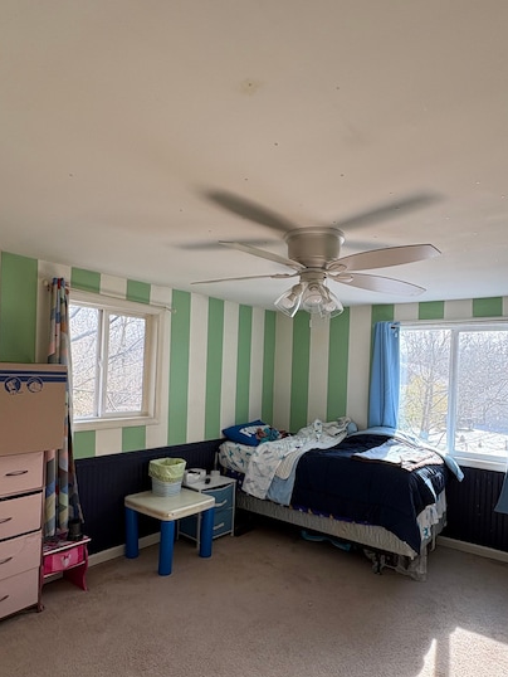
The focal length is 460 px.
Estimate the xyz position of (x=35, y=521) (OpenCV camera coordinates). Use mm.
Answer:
(-1420, 1201, 2865)

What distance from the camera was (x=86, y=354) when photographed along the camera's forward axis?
3.81 metres

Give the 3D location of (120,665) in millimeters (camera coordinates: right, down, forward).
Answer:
(-745, 1821, 2386)

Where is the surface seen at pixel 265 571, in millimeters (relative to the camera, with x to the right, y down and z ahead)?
(97, 1929, 3604)

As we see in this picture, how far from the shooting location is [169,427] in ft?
14.3

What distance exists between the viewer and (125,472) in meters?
3.90

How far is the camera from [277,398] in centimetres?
570

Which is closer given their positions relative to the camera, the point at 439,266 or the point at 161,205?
the point at 161,205

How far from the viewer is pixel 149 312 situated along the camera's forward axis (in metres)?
4.19

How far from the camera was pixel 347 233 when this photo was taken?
8.24 ft

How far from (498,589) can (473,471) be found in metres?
1.09

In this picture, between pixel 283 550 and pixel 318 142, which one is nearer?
pixel 318 142

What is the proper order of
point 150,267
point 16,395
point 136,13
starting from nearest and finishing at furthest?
point 136,13 < point 16,395 < point 150,267

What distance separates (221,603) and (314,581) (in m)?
0.81

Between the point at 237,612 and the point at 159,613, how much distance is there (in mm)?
527

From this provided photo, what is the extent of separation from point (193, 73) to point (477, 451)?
14.0 ft

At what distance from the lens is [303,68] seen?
3.96 ft

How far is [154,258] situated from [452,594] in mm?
3331

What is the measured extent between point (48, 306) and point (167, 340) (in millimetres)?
1216

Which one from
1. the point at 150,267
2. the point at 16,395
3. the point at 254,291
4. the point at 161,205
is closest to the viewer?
the point at 161,205

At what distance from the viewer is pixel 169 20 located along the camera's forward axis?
1.07 m

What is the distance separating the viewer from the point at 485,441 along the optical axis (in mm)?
4315

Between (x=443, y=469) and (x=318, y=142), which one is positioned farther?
(x=443, y=469)
